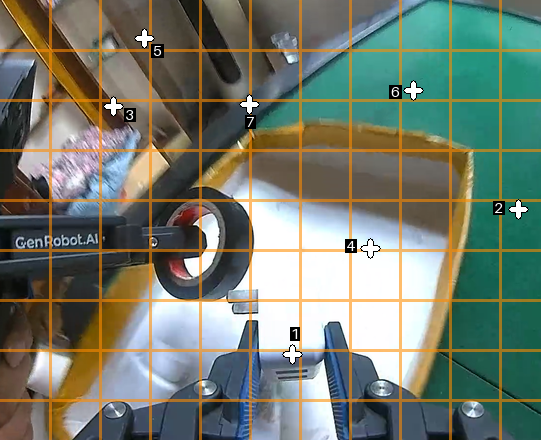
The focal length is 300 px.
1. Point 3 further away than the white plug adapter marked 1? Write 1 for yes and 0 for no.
1
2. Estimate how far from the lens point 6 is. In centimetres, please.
Its depth is about 28.3 cm.
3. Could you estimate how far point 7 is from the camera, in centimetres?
Estimated at 37.6 cm.
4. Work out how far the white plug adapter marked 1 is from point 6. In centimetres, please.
Best guess: 30.3 cm.
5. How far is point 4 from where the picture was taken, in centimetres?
That's 17.6 cm.
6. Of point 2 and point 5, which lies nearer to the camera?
The closer one is point 2.
